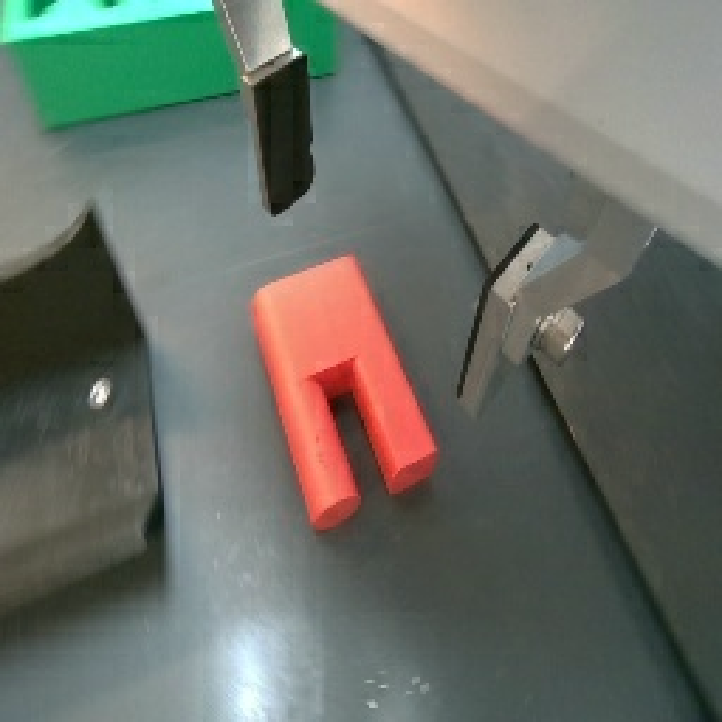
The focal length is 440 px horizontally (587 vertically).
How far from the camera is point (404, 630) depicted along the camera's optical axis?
19.2 centimetres

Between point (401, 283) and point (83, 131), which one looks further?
point (83, 131)

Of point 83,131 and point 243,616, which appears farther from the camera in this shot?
point 83,131

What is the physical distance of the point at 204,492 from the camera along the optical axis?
0.21 m

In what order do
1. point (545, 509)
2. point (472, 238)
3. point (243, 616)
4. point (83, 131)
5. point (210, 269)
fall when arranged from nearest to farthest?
point (243, 616)
point (545, 509)
point (210, 269)
point (472, 238)
point (83, 131)

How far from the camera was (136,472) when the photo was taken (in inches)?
8.23

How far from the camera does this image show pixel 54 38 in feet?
0.96

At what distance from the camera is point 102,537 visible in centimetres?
17.3

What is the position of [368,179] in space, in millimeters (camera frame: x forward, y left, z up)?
(318, -11, 99)

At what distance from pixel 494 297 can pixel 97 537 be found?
16.5cm

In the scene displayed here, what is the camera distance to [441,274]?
282 mm

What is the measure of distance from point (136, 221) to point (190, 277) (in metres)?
0.06

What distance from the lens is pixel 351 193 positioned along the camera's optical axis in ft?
1.02

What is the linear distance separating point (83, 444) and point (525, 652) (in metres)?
0.22

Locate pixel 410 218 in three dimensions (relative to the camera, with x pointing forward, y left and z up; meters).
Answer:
(0.302, -0.040, 0.073)

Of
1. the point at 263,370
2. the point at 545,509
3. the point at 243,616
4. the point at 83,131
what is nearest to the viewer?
the point at 243,616

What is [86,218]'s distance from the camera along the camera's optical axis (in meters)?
0.19

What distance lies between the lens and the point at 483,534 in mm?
212

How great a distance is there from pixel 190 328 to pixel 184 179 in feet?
0.33

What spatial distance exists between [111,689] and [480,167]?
0.29 meters

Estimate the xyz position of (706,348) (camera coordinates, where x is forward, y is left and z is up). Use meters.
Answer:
(0.193, -0.157, 0.004)

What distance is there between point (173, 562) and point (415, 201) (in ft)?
0.74

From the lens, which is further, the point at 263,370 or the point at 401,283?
the point at 401,283
